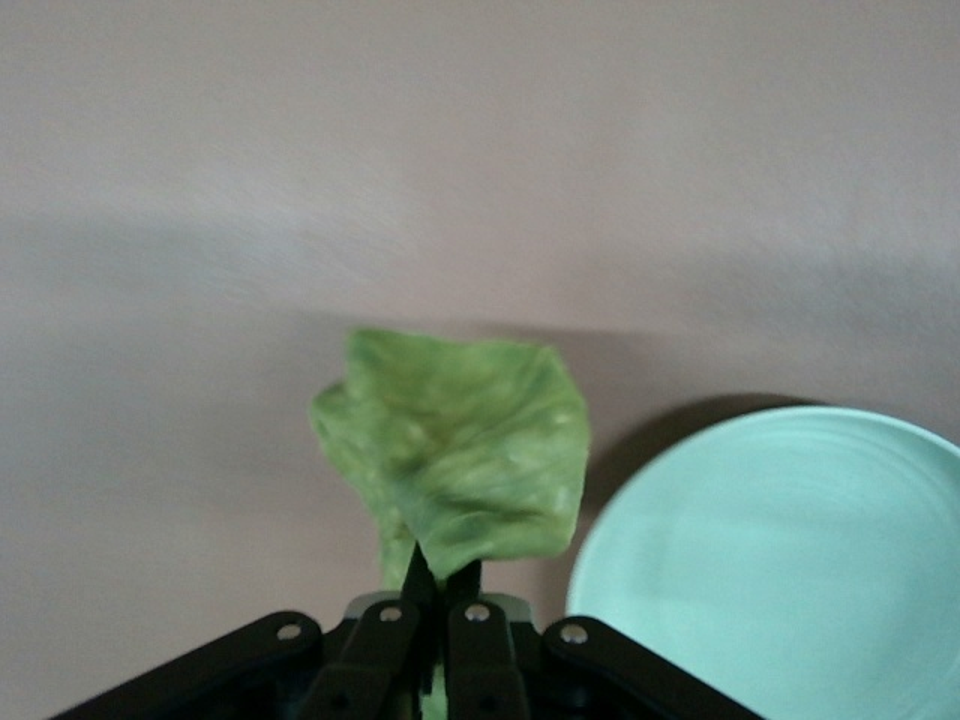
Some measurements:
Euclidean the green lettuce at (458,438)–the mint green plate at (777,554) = 0.170 meters
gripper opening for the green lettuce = 0.086 meters
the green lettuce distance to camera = 0.174 meters
